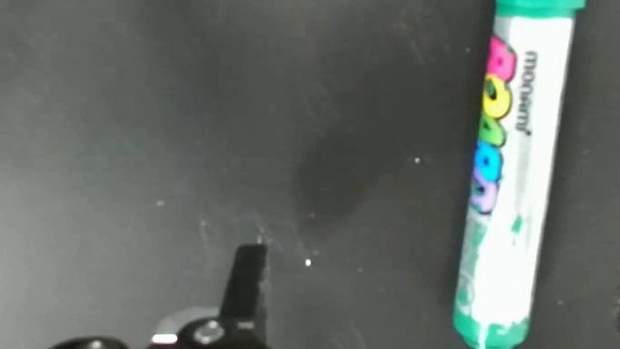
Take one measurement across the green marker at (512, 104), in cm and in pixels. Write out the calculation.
Real size ≈ 1.8 cm
Edge pixels: (481, 100), (561, 111)
Apparent size = sqrt((561 - 481)^2 + (111 - 100)^2) = 81 px
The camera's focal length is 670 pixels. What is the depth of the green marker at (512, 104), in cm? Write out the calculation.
Distance = focal length * real size / apparent size = 670 * 1.8 / 81 = 14.9 cm
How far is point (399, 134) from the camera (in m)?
0.17
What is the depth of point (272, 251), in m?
0.18
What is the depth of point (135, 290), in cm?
18.5
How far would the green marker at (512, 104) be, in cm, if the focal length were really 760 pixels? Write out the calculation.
Distance = focal length * real size / apparent size = 760 * 1.8 / 81 = 16.9 cm
